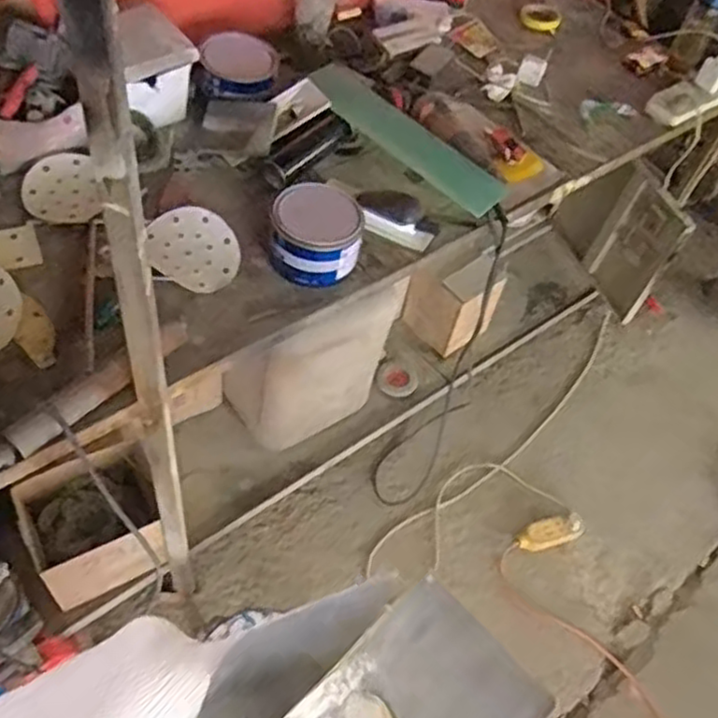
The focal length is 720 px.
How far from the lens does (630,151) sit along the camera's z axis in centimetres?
135.2

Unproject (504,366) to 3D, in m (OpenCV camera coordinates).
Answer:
(0.376, 0.021, 1.858)

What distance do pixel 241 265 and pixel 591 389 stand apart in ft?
3.68

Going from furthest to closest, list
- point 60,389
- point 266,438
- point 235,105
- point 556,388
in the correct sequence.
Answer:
point 556,388, point 266,438, point 235,105, point 60,389

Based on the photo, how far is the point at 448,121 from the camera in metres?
1.25

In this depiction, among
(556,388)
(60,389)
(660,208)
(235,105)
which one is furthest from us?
(556,388)

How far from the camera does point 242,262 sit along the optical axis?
1.05 metres

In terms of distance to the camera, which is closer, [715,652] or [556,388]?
[715,652]

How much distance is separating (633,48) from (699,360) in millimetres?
843

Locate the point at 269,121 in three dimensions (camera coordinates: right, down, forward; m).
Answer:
(-0.147, -0.392, 1.183)

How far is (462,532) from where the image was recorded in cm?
158.3

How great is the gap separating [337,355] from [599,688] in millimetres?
864

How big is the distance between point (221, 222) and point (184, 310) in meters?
0.15

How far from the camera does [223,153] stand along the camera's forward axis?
1169 mm

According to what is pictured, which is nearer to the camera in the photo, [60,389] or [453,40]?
[60,389]

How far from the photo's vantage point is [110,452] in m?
1.23

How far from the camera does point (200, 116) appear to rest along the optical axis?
1.21 meters

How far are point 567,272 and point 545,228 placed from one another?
134 millimetres

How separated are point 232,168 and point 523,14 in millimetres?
852

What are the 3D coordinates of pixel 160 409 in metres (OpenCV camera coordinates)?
(-0.245, 0.063, 0.885)

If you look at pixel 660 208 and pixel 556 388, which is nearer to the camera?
pixel 660 208

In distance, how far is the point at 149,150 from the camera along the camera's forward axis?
1.14 metres

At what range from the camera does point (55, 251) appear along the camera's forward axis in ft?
3.32
